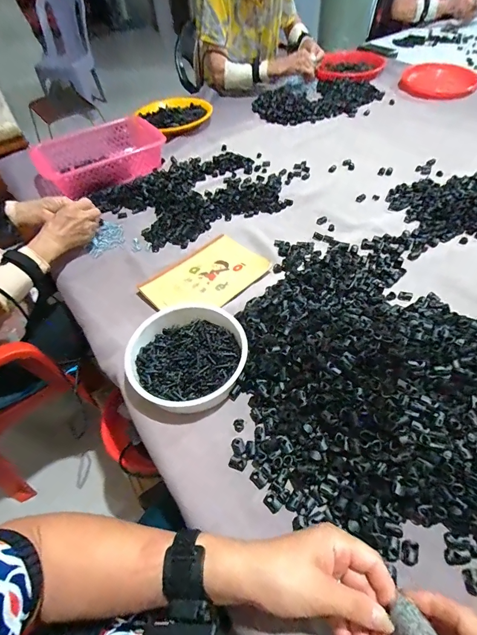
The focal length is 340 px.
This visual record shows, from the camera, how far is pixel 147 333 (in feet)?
1.635

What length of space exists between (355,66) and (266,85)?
394 millimetres

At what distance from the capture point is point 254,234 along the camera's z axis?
70.7 cm

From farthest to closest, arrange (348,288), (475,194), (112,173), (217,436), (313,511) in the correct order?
(112,173), (475,194), (348,288), (217,436), (313,511)

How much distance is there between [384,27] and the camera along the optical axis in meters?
1.727

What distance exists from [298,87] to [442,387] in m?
1.171

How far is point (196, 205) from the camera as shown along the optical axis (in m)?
0.756

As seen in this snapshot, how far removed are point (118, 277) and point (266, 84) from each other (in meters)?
0.936

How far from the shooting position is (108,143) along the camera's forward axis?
94.6cm

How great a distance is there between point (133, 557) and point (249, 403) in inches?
8.43

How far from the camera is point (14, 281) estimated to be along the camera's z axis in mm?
572

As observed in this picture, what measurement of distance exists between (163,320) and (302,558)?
350mm

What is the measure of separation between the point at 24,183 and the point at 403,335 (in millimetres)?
1068

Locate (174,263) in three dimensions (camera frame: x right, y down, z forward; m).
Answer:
(-0.126, -0.105, 0.663)

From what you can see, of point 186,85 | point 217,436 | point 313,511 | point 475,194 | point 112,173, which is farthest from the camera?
point 186,85

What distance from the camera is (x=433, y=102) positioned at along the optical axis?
3.507 feet

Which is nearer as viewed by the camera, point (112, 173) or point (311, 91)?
point (112, 173)

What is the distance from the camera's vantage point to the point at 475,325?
1.500 ft

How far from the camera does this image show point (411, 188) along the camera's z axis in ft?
2.466

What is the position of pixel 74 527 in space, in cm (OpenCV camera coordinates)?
(-15.1, 19.5, 30.7)

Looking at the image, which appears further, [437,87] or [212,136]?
[437,87]

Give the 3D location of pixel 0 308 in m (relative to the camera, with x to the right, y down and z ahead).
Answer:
(-0.383, -0.013, 0.544)

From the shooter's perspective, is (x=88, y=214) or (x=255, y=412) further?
(x=88, y=214)
